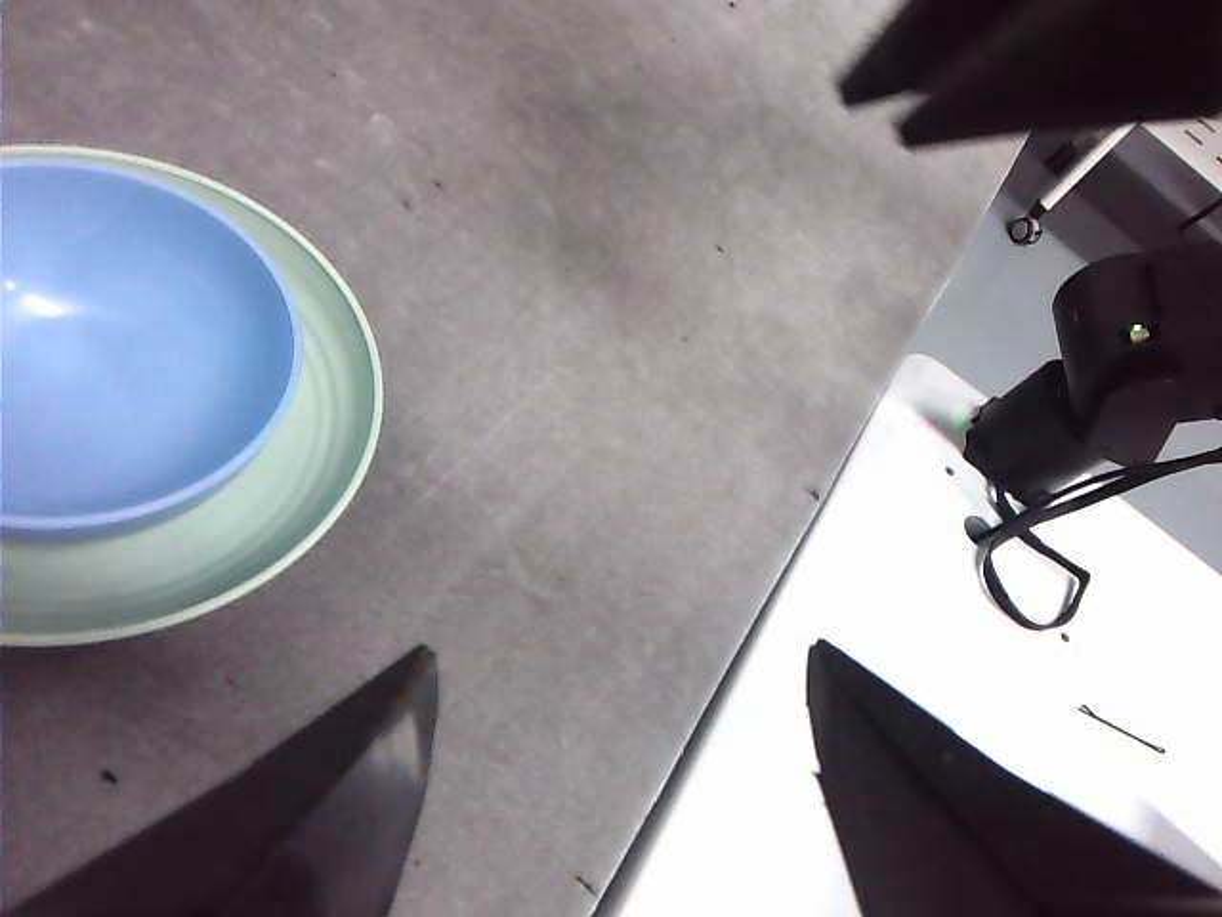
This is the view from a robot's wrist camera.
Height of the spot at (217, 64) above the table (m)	0.000
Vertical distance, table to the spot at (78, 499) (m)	0.023
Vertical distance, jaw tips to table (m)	0.207
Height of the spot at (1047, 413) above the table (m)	0.067
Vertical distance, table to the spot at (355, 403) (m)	0.033
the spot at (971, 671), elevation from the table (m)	0.000
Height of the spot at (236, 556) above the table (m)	0.026
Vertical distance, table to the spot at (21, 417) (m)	0.022
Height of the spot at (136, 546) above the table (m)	0.027
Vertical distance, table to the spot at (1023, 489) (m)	0.024
